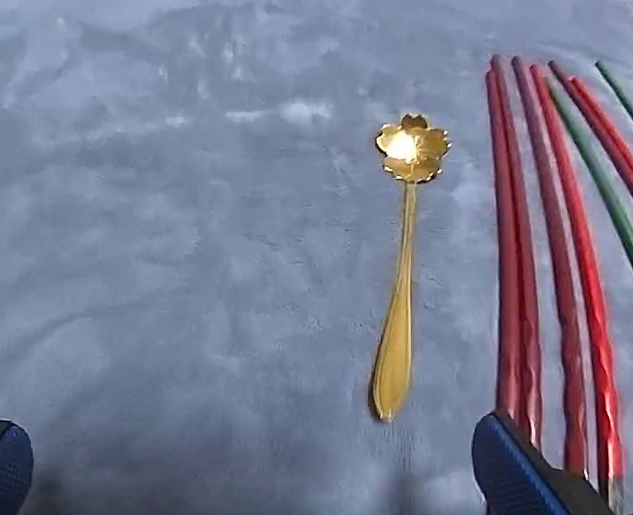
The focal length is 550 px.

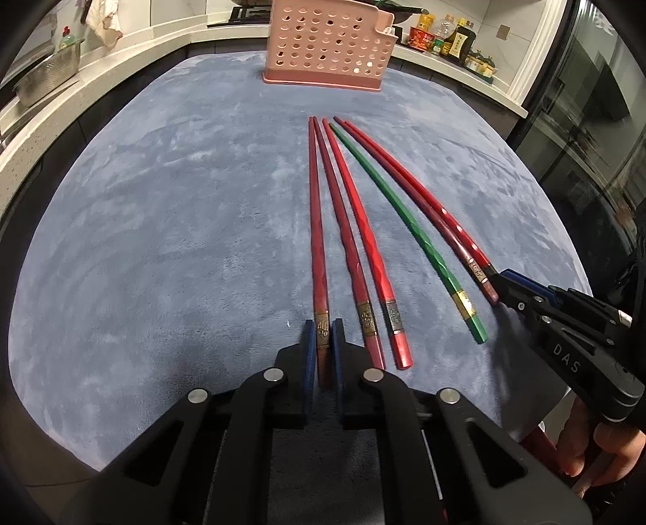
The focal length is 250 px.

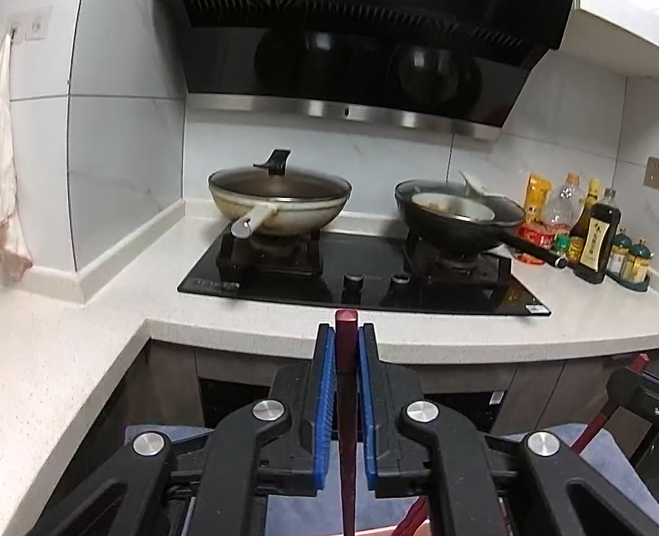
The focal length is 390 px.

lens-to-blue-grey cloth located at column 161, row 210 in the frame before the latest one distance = 14.5 centimeters.
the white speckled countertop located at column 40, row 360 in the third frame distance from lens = 43.9 centimeters.
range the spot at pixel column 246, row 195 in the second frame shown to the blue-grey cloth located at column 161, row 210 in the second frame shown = 6.3 centimeters.
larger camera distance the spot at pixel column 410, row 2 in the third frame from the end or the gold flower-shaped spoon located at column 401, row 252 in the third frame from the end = The spot at pixel column 410, row 2 in the third frame from the end.
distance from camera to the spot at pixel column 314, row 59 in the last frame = 85.8 centimeters.
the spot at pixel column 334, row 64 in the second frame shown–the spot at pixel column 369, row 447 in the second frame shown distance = 40.9 centimeters.
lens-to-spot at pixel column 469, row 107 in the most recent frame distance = 93.4 centimeters.
